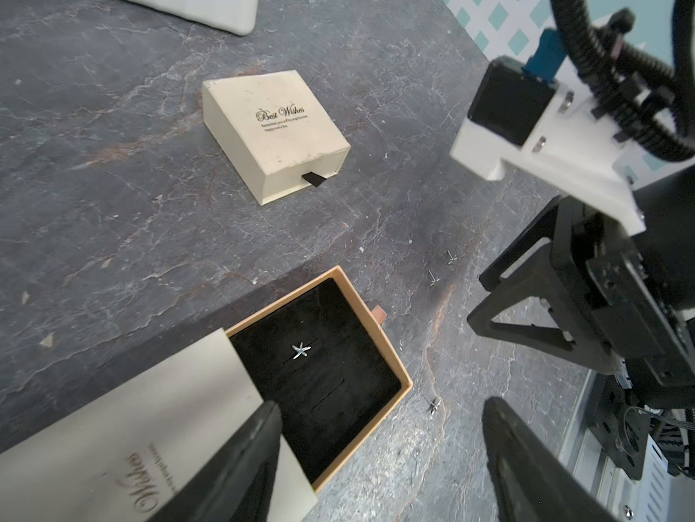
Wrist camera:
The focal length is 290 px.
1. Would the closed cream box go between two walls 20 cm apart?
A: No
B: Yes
B
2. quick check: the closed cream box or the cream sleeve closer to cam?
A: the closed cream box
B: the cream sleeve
B
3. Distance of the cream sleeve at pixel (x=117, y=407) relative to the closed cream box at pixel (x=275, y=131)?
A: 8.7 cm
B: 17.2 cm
B
